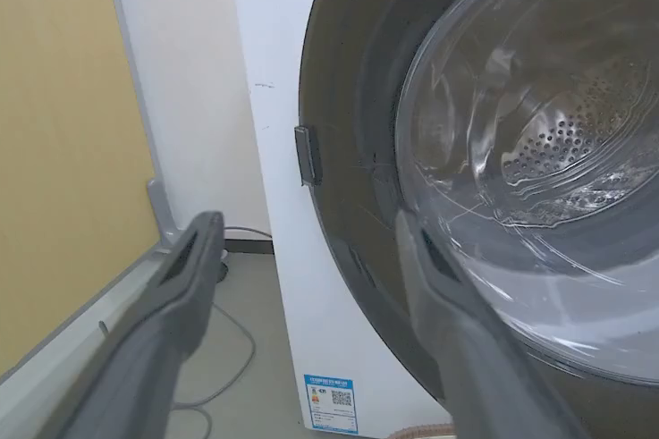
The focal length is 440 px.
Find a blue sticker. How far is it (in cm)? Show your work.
Position in the image: (332, 404)
Edge pixels: (308, 407), (355, 402)
Size in pixels = √((355 - 308)² + (407 - 402)²) = 47 px
Real size ≈ 7.0 cm
Distance = focal length · real size / size in pixels = 440 · 7.0 / 47 = 65.5 cm
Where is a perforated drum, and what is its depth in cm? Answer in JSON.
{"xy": [582, 119], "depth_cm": 42.1}
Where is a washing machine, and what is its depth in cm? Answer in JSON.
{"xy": [277, 67], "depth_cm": 43.1}
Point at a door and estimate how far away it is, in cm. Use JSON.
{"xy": [646, 155], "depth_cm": 41.5}
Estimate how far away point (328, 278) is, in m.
0.523
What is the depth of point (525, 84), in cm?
42.0
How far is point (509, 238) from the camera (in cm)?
47.7
